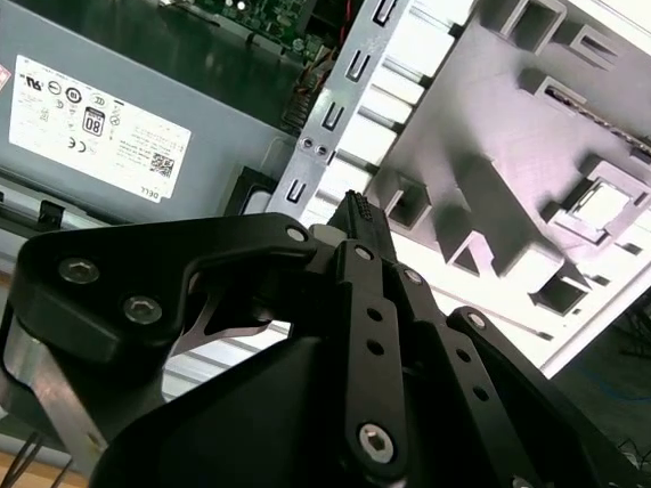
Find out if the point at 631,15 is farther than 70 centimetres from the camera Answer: no
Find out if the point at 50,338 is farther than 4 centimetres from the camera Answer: yes
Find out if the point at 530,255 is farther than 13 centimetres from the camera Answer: yes
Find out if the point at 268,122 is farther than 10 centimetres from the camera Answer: yes
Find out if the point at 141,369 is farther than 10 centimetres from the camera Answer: no
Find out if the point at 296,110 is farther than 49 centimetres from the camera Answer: no
